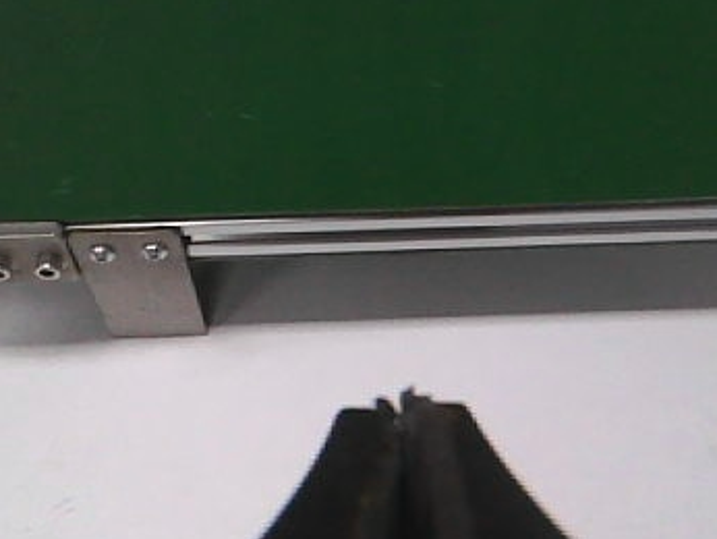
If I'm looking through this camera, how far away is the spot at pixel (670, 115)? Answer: That's 32.5 cm.
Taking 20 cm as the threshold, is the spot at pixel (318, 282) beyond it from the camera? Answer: Yes
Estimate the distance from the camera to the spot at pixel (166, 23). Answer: About 34.7 cm from the camera.
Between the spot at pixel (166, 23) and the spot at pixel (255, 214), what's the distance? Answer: Roughly 8.5 cm.
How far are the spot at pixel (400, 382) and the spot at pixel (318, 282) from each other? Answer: Roughly 5.0 cm in a straight line.
